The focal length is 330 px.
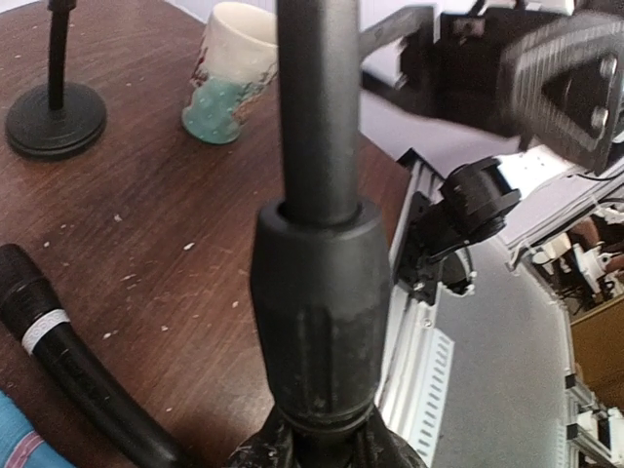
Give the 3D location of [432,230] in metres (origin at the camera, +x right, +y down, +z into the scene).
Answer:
(0.144, -0.017, 0.405)

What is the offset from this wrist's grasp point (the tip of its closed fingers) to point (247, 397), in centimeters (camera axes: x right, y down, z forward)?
(-5.8, 6.5, 13.7)

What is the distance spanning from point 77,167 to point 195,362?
207mm

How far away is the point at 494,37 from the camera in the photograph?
11.9 cm

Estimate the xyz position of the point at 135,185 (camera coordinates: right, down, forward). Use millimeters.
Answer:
(-171, -54, 267)

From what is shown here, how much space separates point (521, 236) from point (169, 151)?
65.3 centimetres

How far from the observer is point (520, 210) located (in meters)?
0.568

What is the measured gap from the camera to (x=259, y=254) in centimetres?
4.5

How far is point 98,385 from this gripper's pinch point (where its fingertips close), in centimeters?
15.0

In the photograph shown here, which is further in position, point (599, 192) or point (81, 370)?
point (599, 192)

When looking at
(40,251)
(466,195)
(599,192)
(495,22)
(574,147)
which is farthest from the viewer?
(599,192)

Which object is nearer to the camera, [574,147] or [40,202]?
[574,147]

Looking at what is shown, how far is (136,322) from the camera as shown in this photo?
21.3cm

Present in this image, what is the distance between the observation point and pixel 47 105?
22.4cm

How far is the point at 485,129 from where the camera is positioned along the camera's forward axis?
14.7cm

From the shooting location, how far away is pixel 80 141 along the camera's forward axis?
0.239 meters

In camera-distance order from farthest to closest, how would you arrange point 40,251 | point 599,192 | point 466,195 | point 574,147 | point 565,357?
point 565,357, point 599,192, point 466,195, point 40,251, point 574,147

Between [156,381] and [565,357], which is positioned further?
[565,357]

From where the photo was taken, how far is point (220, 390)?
0.222m

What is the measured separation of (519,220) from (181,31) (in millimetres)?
719

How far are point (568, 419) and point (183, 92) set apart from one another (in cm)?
85.7

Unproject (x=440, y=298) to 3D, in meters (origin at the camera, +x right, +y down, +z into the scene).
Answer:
(0.158, 0.073, 0.410)

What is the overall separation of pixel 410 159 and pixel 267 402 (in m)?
0.503

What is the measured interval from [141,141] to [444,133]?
0.490 metres

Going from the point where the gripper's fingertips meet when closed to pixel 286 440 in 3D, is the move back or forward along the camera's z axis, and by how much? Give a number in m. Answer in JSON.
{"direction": "back", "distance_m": 0.022}

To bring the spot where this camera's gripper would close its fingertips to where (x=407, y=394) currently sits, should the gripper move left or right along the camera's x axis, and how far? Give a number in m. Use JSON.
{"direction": "right", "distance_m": 0.088}

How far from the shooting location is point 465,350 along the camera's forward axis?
38.6cm
